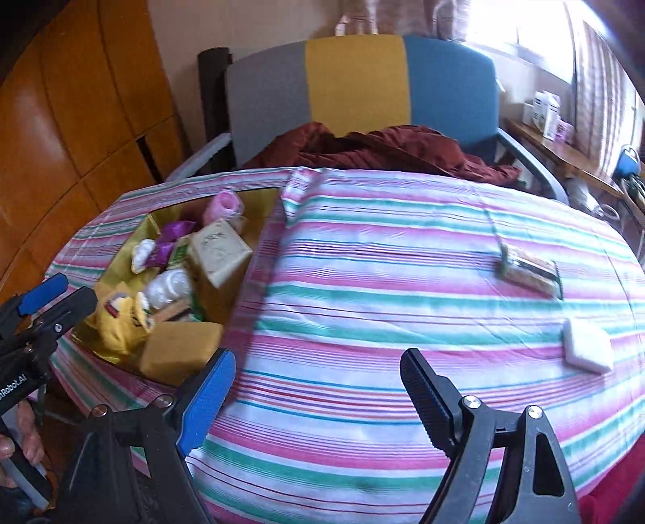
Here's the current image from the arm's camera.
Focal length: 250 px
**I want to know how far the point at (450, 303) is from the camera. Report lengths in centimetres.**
23.8 cm

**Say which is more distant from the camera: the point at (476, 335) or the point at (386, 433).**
the point at (476, 335)

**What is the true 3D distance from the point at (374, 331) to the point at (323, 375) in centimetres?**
6.5 cm

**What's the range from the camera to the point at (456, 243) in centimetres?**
29.3 cm

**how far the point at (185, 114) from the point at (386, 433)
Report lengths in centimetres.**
169.7 cm

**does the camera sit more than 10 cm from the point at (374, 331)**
yes

